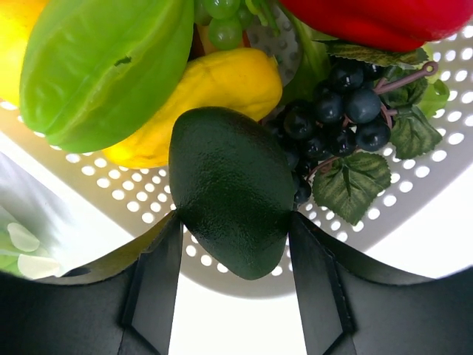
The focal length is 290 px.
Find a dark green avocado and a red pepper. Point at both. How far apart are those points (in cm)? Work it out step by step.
Dark green avocado: at (230, 177), depth ~ 12.1 cm
Red pepper: at (392, 25), depth ~ 12.6 cm
Offset in the image plane ~ 9.7 cm
Depth offset = 12.6 - 12.1 = 0.5 cm
Total distance = sqrt(offset in the image plane**2 + depth offset**2) = sqrt(9.7**2 + 0.5**2) = 9.7 cm
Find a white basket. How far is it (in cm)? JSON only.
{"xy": [127, 200], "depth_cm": 18.2}
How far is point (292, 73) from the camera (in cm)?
20.7
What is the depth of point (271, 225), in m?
0.13
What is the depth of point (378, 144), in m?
0.16
